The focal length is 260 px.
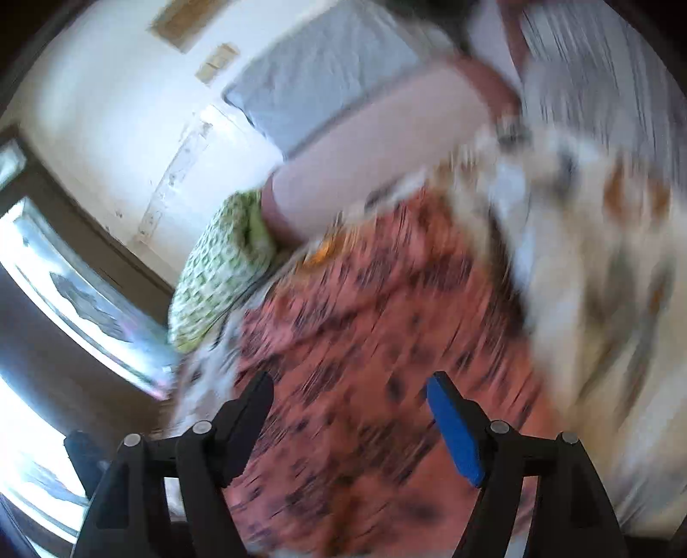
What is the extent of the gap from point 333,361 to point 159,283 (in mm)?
1317

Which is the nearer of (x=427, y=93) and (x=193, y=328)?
(x=427, y=93)

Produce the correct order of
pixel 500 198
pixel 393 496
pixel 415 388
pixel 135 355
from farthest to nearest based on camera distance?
pixel 135 355
pixel 500 198
pixel 415 388
pixel 393 496

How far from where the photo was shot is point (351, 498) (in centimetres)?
18.8

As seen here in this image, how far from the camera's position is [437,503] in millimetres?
145

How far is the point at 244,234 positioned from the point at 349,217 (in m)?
0.34

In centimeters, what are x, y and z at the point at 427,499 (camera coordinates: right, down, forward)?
(6.0, 14.9, 15.1)

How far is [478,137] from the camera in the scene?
0.44 meters

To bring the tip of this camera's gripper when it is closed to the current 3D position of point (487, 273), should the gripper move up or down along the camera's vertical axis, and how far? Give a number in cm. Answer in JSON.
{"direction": "up", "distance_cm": 6.6}

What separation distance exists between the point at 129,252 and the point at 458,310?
154.7 centimetres

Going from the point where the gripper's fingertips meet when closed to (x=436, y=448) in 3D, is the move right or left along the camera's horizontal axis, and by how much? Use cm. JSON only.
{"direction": "right", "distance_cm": 6.8}

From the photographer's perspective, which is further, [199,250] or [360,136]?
[199,250]

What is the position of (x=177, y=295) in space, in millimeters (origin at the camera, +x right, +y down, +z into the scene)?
(-576, -17, 763)

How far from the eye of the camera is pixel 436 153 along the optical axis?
0.52 m

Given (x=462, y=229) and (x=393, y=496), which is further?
(x=462, y=229)

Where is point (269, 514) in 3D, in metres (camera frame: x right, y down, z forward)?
(-0.090, 0.244, 0.219)

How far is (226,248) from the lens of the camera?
2.206 feet

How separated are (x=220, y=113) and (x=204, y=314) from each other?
0.72 meters

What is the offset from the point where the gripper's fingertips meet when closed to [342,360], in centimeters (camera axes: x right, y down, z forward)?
(-0.8, 3.5, 18.4)

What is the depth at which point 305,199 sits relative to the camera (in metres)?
0.67

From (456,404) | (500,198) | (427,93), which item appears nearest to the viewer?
(456,404)

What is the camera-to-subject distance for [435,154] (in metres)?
0.52

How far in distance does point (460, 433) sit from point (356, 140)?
0.66 metres

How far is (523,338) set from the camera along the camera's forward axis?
0.602 ft

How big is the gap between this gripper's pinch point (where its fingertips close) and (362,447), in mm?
134

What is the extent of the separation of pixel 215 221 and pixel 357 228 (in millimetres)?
529

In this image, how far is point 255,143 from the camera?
2.636 feet
